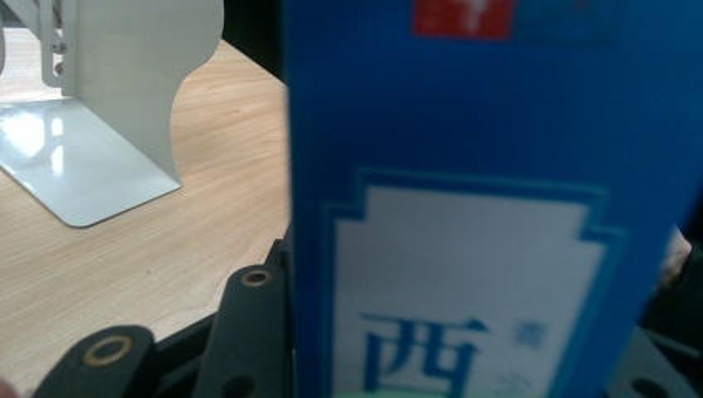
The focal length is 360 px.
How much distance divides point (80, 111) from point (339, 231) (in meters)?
0.36

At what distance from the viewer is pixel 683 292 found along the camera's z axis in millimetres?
234

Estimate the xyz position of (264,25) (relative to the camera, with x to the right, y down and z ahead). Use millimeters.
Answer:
(-339, -667, 1378)

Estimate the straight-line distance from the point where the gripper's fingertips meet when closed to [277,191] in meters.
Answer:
0.26

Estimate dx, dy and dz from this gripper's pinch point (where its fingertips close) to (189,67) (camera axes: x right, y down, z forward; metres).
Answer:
(-0.125, -0.100, 0.139)

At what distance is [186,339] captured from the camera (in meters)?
0.07

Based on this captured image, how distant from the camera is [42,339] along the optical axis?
18.3 cm

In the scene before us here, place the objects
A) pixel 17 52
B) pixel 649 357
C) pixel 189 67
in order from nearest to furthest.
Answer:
pixel 649 357 → pixel 189 67 → pixel 17 52

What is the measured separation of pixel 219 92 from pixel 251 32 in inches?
44.25

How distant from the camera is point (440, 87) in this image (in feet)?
0.12

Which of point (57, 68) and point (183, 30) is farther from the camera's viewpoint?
point (57, 68)

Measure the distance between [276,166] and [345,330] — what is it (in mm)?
349

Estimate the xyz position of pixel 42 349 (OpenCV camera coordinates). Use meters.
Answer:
(-0.157, 0.076, 0.181)

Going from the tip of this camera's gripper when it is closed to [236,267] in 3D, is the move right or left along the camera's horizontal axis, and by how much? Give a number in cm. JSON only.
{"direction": "left", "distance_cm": 9.7}

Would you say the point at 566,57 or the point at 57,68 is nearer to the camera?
the point at 566,57

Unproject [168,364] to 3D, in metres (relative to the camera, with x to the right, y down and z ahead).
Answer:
(-0.037, 0.033, 0.071)

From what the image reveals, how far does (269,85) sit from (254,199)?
0.26 metres

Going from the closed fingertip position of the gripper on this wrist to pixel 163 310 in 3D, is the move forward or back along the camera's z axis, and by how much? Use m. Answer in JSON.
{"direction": "forward", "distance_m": 0.108}

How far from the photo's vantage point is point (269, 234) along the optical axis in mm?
310

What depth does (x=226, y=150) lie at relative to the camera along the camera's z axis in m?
0.37

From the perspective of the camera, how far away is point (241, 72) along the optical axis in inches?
20.23

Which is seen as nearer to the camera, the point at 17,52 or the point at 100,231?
the point at 100,231

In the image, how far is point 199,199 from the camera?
30.2 cm

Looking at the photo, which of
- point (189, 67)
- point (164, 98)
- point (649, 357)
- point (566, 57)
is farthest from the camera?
point (164, 98)

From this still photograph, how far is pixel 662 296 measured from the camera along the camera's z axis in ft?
0.79

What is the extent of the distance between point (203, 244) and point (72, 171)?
10.8 centimetres

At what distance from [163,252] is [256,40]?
136.0 centimetres
